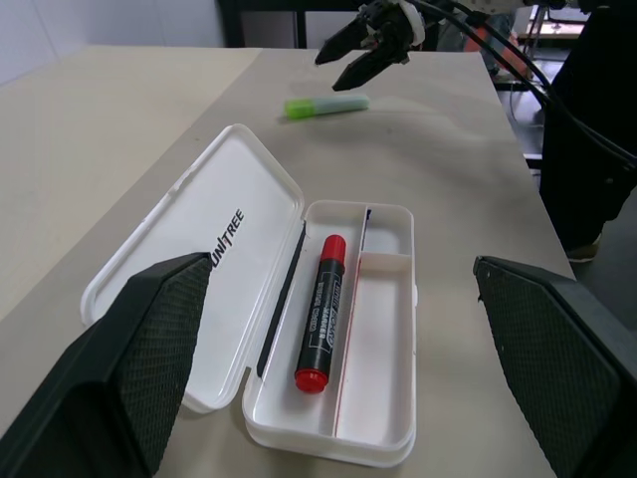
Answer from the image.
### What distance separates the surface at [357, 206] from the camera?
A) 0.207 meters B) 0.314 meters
B) 0.314 meters

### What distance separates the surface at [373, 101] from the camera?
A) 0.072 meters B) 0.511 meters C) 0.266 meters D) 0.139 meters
B) 0.511 meters

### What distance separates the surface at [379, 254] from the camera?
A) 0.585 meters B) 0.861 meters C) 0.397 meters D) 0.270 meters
D) 0.270 meters

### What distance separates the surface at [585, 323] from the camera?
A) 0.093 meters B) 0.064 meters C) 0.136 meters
B) 0.064 meters

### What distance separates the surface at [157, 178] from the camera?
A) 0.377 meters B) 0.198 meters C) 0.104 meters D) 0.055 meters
A) 0.377 meters

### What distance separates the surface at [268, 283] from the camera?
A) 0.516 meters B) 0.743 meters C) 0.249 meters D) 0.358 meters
C) 0.249 meters

